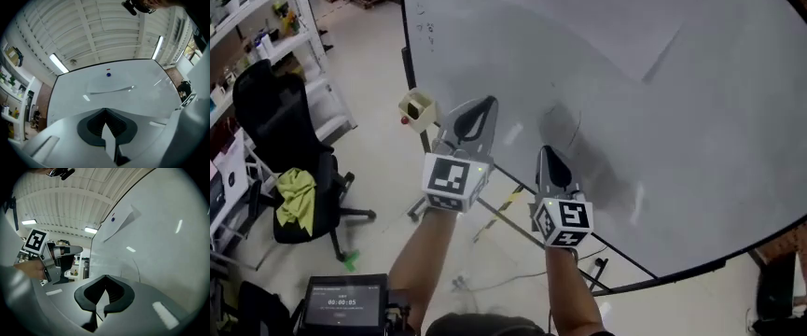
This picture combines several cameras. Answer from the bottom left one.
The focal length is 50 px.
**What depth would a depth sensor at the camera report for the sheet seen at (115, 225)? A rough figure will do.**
28 centimetres

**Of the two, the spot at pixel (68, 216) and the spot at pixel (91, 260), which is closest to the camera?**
the spot at pixel (91, 260)

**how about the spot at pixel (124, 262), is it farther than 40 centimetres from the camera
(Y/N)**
N

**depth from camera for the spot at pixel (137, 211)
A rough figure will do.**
15 centimetres

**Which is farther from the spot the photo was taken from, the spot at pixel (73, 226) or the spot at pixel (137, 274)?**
the spot at pixel (73, 226)

